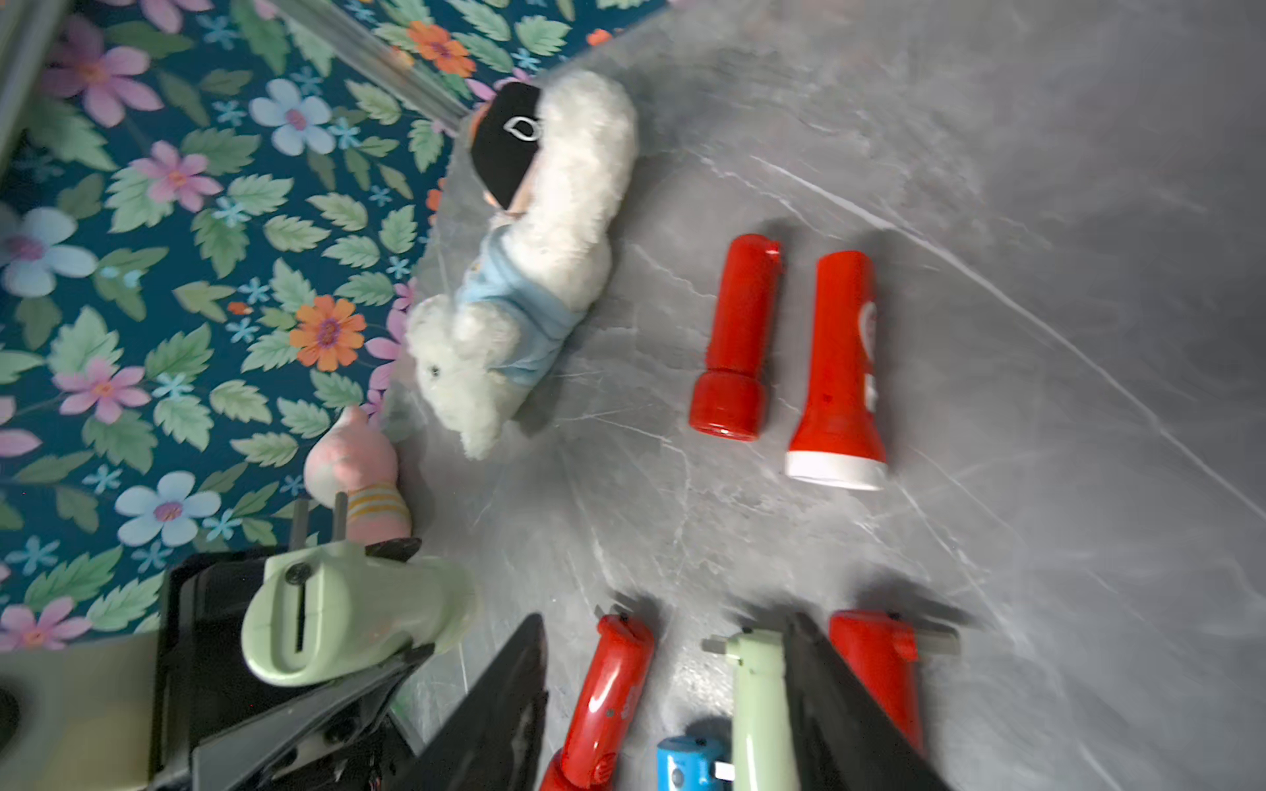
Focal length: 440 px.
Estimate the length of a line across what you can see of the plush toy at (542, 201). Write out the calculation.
Real size ≈ 28.1 cm
Opposite edges: (460, 438), (587, 72)
Size in the image = √((587 - 460)² + (438 - 72)²) = 387 px
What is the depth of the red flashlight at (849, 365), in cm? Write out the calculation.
Real size ≈ 11.6 cm
Opposite edges: (832, 486), (865, 255)
Size in the image = √((865 - 832)² + (486 - 255)²) = 233 px
Depth = focal length · real size / size in the image = 440 · 11.6 / 233 = 21.9 cm
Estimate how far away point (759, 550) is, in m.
0.268
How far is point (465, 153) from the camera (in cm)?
68.1
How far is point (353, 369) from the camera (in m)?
0.685
